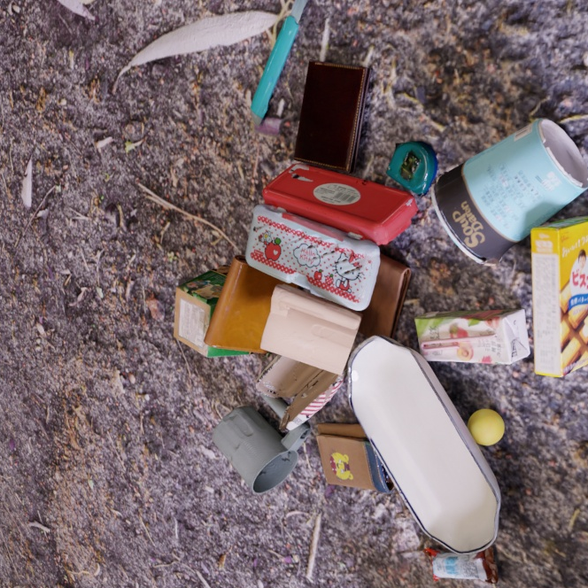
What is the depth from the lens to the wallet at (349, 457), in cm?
106.5
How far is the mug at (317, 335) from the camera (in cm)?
96.0
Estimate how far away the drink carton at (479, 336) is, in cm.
88.5
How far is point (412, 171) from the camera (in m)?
0.890
